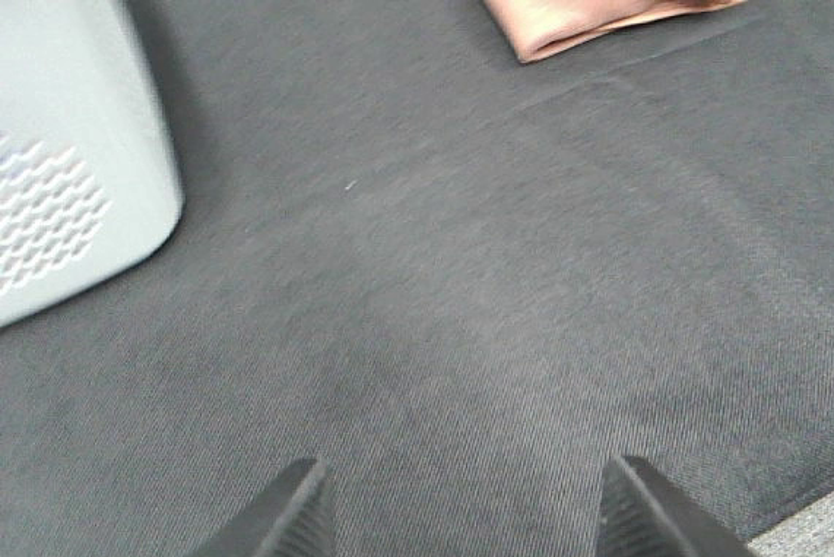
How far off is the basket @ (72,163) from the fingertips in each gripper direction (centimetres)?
Left: 18.0 cm / up: 2.0 cm / forward: 24.6 cm
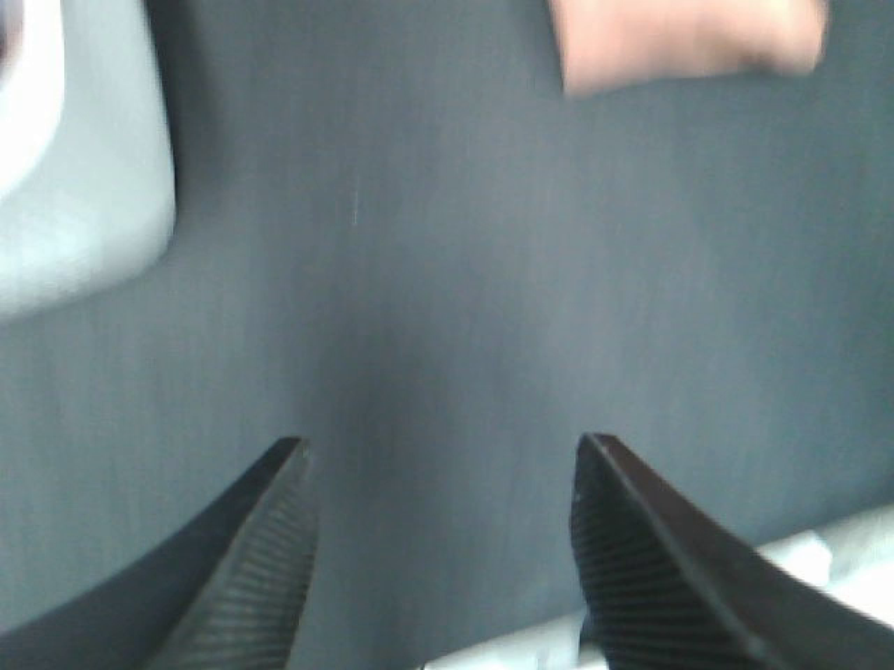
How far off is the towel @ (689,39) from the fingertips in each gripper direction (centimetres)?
Right: 16.6 cm / up: 7.3 cm / forward: 38.3 cm
